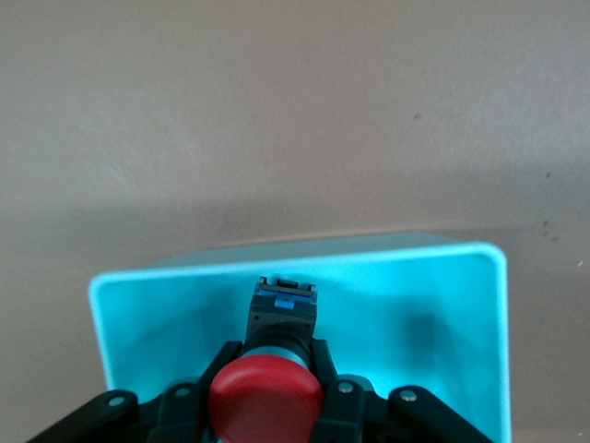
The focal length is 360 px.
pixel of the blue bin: column 460, row 305
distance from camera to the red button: 108 millimetres
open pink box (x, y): Not found
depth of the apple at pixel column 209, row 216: Not found
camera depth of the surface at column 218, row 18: 174 millimetres
